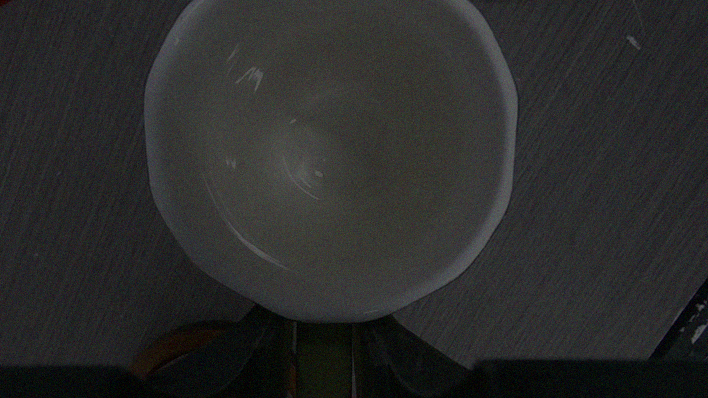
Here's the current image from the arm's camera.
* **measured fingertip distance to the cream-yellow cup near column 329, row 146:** 0.06m
